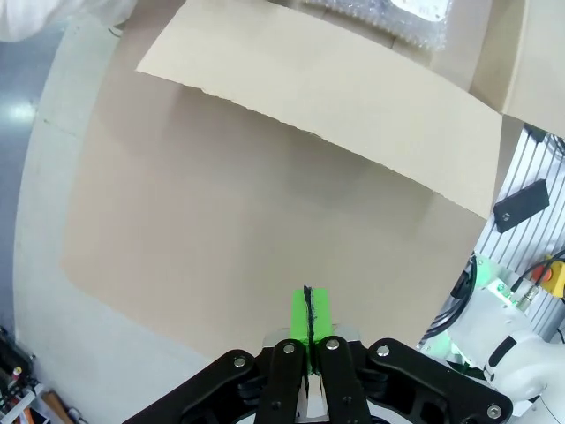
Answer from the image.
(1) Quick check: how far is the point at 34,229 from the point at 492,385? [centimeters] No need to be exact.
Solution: 202 centimeters
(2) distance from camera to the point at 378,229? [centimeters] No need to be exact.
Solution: 41 centimeters
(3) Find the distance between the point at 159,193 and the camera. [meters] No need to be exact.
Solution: 0.42 meters
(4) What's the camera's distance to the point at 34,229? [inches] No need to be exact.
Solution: 56 inches
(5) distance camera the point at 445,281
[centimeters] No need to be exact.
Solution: 42 centimeters
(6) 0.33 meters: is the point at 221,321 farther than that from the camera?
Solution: yes
